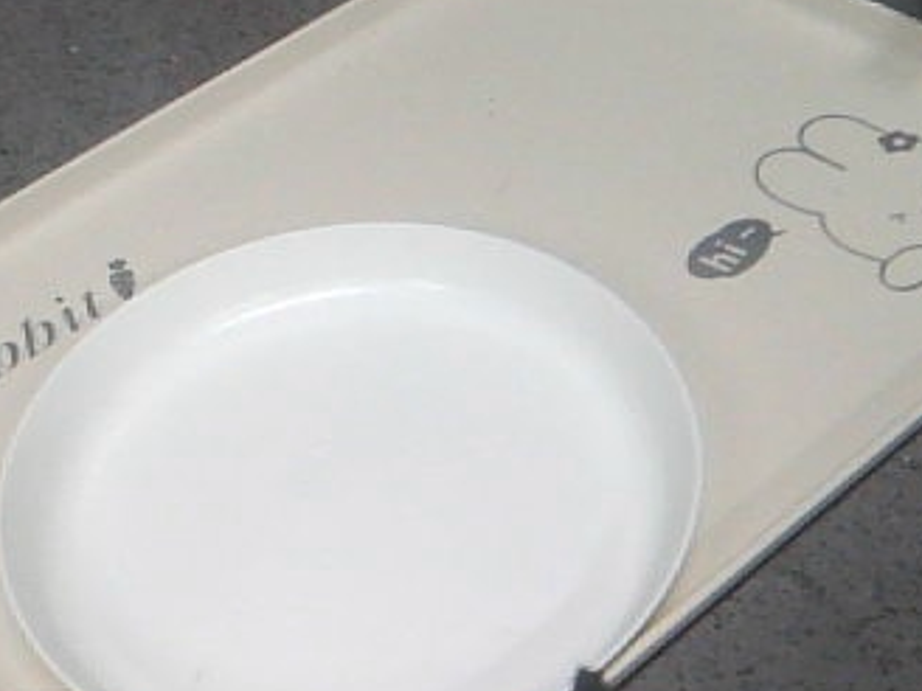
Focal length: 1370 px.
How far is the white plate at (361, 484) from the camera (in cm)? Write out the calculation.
Real span ≈ 18.2 cm
Edge pixels: (1, 499), (698, 499)
Apparent span = 698 − 1 = 697 px
Depth = focal length × real span / apparent span = 1370 × 18.2 / 697 = 35.8 cm
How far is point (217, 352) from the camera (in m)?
0.412
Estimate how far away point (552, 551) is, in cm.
35.2
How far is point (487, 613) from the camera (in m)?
0.343
